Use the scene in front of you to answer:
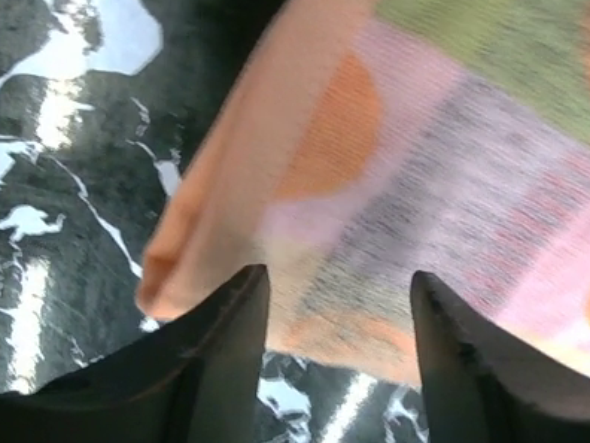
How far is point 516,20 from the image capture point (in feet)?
0.406

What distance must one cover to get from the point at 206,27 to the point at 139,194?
48 millimetres

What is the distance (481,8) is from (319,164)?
0.165 feet

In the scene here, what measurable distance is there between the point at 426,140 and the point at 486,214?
0.098 ft

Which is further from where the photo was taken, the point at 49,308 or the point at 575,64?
the point at 49,308

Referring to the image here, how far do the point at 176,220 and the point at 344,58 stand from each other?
58 mm

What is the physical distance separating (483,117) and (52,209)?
0.111m

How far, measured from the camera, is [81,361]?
189 mm

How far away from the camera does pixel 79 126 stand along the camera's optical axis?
142mm

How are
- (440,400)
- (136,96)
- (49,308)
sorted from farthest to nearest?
1. (49,308)
2. (136,96)
3. (440,400)

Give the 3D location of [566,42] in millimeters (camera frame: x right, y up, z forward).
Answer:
(63, 41, 128)

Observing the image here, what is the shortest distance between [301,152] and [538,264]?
0.261ft

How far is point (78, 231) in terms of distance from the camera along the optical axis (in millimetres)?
160

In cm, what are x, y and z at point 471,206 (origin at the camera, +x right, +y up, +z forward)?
(4.7, 0.4, 15.0)

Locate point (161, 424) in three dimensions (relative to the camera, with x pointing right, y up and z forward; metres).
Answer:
(-0.016, -0.024, 0.071)

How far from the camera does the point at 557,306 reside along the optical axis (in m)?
0.174

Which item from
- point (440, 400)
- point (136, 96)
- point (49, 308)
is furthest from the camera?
point (49, 308)

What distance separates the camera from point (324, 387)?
0.677 feet

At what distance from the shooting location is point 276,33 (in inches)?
4.83

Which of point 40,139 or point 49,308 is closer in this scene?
point 40,139

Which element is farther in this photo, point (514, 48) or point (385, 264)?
point (385, 264)

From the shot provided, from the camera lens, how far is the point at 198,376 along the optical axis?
0.285 feet

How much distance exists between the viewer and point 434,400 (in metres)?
0.122
